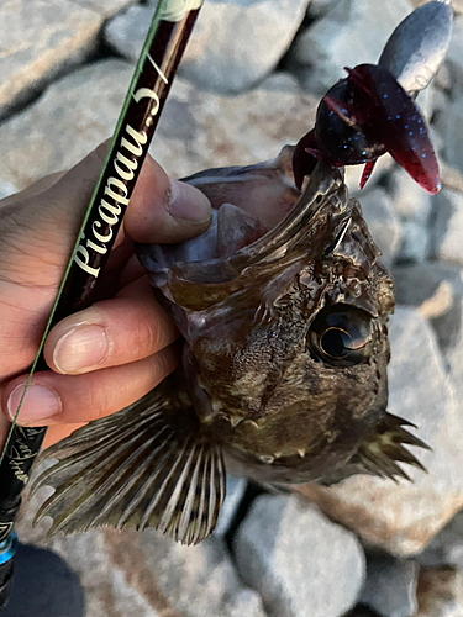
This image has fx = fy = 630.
Question: i need the depth for the fish at (250, 362)
Answer: 12 centimeters

Question: Say the depth of the spot at (94, 478).
Answer: 14 centimeters

Question: How far away does the spot at (232, 270) sit from the point where this was shot?
Answer: 11 centimeters

Question: How far does the camera sit from the spot at (279, 407)?
Answer: 13 centimeters

Question: Compute the depth of the spot at (332, 346) in camera coordinates.
Answer: 12 centimeters

